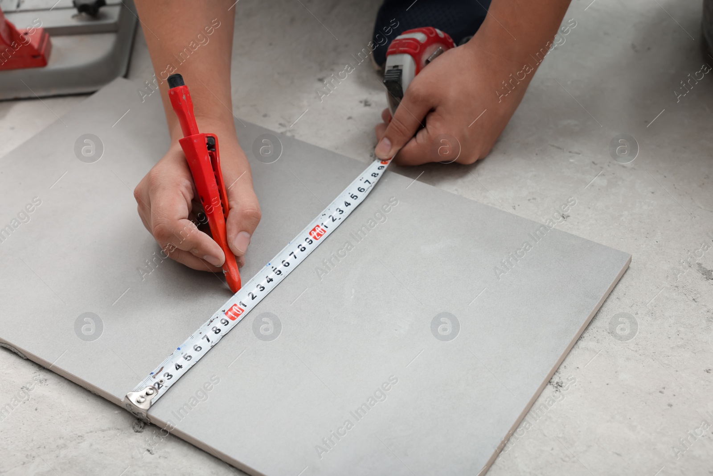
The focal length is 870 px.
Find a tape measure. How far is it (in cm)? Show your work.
Pixel: (251, 294)
Opposite edges: (129, 410), (390, 159)
Size in the image = √((390 − 129)² + (410 − 159)²) = 362 px
True size ≈ 25.0 cm
Distance from the camera = focal length × true size ÷ size in the image = 870 × 25.0 ÷ 362 = 60.1 cm
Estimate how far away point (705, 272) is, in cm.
63.1
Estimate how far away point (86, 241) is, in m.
0.647
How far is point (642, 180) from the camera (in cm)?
70.0
